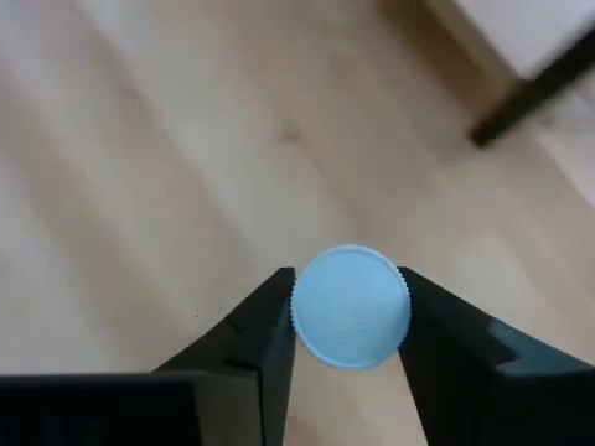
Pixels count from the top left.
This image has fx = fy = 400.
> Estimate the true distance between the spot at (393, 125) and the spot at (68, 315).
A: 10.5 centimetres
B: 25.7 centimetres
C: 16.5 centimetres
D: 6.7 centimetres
C: 16.5 centimetres
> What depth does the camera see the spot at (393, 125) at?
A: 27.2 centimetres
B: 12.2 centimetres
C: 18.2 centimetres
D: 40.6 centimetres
C: 18.2 centimetres
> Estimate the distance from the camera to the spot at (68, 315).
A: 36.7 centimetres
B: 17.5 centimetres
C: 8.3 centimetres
B: 17.5 centimetres
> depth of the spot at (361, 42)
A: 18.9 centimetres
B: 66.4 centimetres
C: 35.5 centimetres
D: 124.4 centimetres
A: 18.9 centimetres
